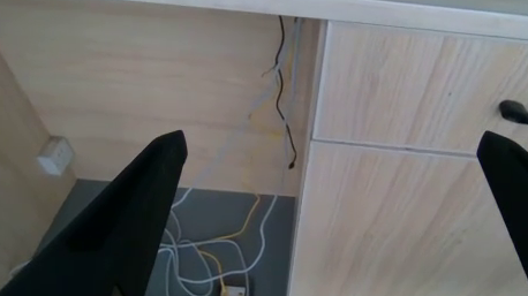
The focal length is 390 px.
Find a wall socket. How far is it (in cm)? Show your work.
Position in the image: (55, 157)
Edges: (45, 170), (67, 140)
Apparent span = √((67 - 45)² + (170 - 140)²) = 37 px
Actual span ≈ 9.9 cm
Distance = focal length · actual span / apparent span = 390 · 9.9 / 37 = 104.4 cm
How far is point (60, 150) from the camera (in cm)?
111.7
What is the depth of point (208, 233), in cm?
120.4
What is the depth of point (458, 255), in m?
0.535
